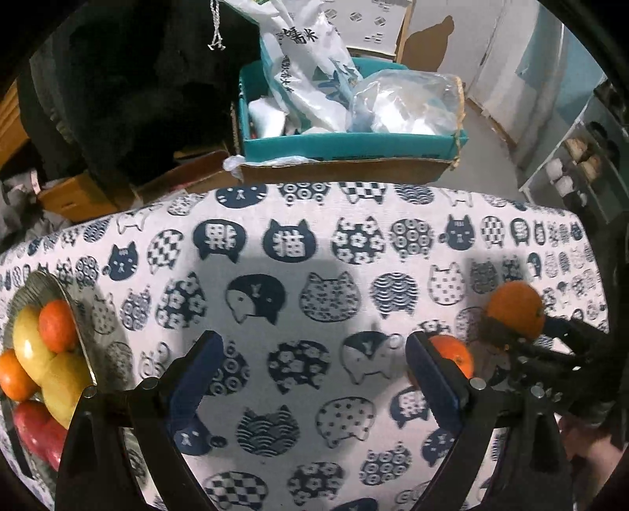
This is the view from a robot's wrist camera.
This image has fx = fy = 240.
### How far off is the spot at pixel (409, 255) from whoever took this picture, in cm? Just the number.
18.2

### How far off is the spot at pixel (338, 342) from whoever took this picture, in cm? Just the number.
15.5

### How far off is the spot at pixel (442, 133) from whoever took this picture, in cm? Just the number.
29.6

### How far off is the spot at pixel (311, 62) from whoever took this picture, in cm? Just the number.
24.1

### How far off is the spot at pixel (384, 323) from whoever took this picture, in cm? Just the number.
16.6

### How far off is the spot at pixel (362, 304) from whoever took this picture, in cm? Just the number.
16.8

